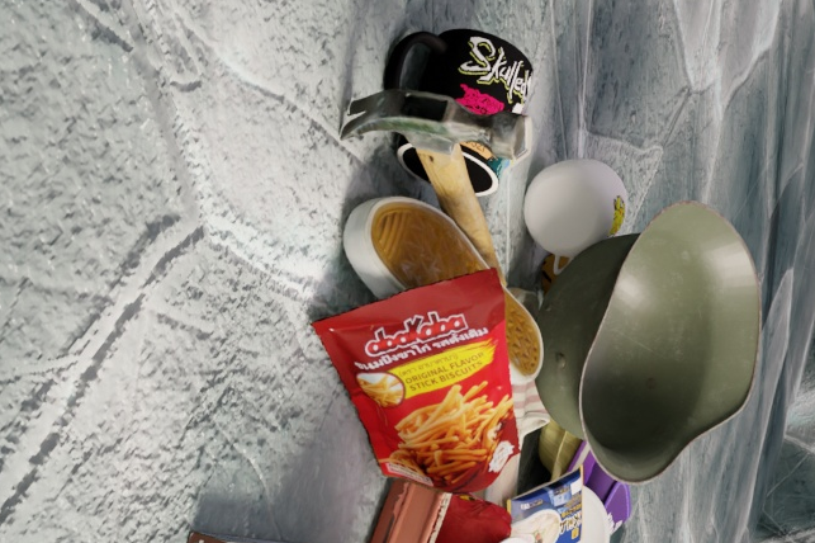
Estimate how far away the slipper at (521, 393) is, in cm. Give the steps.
Opposite edges: (522, 290), (491, 502)
True size across the view ≈ 21.8 cm
Size in pixels = √((522 − 491)² + (502 − 290)²) = 214 px
Focal length ≈ 1160 px
Depth = focal length × true size / size in pixels = 1160 × 21.8 / 214 = 118.2 cm
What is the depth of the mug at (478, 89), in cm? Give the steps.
Opposite edges: (479, 30), (479, 197)
True size across the view ≈ 12.7 cm
Size in pixels = 197 − 30 = 167 px
Depth = focal length × true size / size in pixels = 1160 × 12.7 / 167 = 88.2 cm
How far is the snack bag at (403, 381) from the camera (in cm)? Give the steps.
Opposite edges: (404, 291), (473, 493)
True size across the view ≈ 16.5 cm
Size in pixels = √((473 − 404)² + (493 − 291)²) = 213 px
Depth = focal length × true size / size in pixels = 1160 × 16.5 / 213 = 89.9 cm
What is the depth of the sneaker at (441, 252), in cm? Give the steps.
Opposite edges: (345, 221), (542, 340)
True size across the view ≈ 18.2 cm
Size in pixels = √((542 − 345)² + (340 − 221)²) = 230 px
Depth = focal length × true size / size in pixels = 1160 × 18.2 / 230 = 91.8 cm
